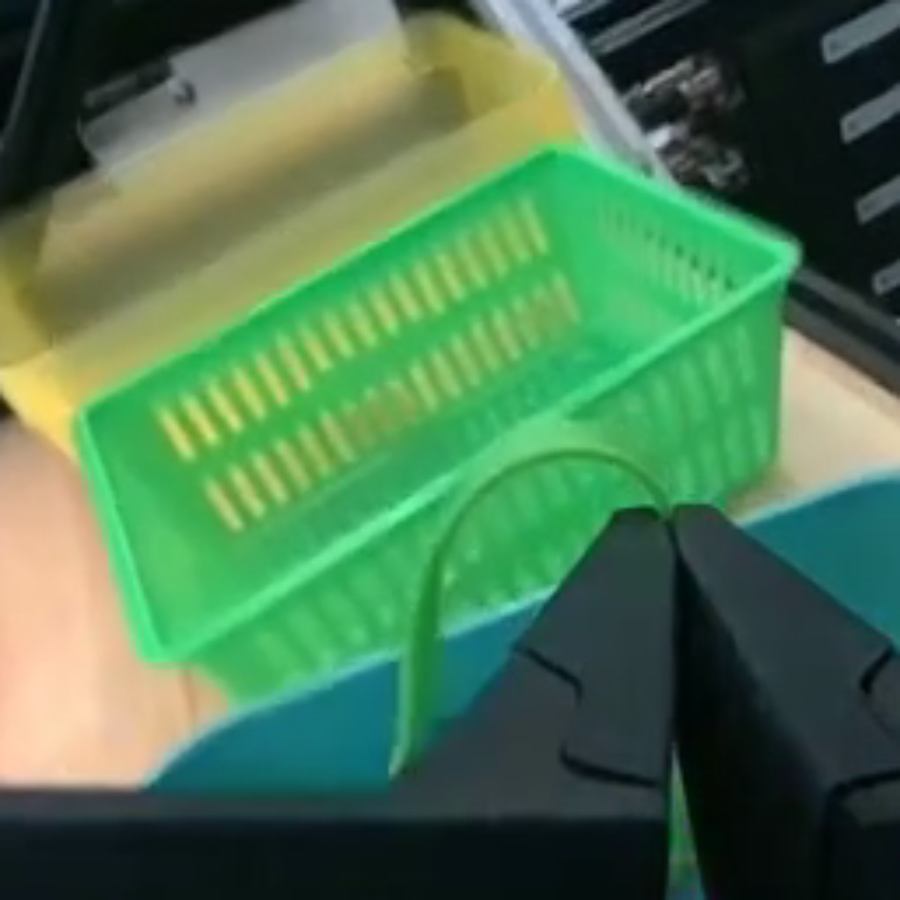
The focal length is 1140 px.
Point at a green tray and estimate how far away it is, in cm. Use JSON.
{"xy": [562, 309], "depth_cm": 33.3}
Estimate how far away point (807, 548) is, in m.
0.176
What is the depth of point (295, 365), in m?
0.304
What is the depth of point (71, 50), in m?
0.381
